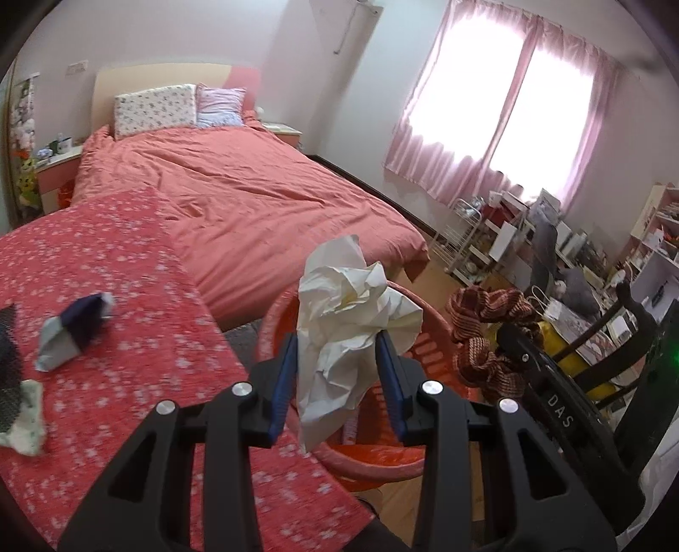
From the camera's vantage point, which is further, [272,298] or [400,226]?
[400,226]

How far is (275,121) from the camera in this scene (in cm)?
225.8

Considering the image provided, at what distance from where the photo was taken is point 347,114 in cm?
250.2

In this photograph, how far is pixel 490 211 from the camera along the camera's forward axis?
5.139 feet

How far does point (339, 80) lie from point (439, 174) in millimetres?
1625

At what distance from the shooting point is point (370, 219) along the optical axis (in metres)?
1.07

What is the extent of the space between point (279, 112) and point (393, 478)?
2.82m

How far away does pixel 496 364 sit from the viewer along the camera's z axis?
0.14 m

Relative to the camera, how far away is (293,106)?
2.27 metres

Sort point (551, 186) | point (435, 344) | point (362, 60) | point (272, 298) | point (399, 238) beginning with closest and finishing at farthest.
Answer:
point (435, 344) < point (272, 298) < point (399, 238) < point (551, 186) < point (362, 60)

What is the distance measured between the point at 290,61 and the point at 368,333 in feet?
9.04

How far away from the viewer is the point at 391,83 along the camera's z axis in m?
2.06

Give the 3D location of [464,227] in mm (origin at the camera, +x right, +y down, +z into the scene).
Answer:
(1074, -438, 2036)

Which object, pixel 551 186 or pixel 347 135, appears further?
pixel 347 135

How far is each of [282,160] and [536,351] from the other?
1.50 m

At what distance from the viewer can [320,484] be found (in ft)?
0.49

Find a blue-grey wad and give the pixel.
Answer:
[72, 327]

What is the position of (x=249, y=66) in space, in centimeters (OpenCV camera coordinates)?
(-78.5, -185.1, 163.1)
